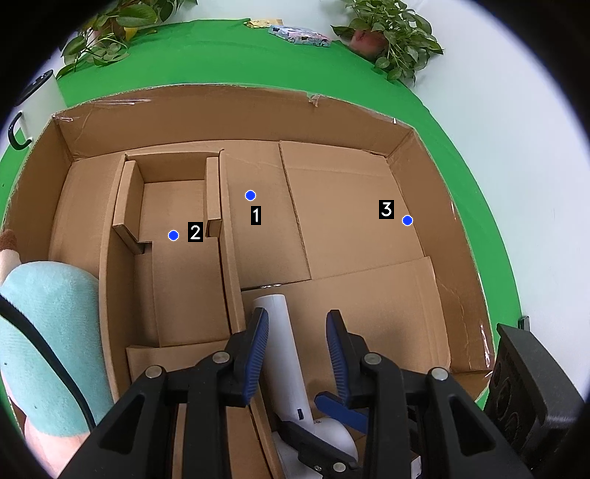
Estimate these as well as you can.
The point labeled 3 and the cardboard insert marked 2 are 0.272 m apart.
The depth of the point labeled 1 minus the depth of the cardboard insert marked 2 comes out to 0.071 m.
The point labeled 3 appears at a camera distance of 0.275 m.
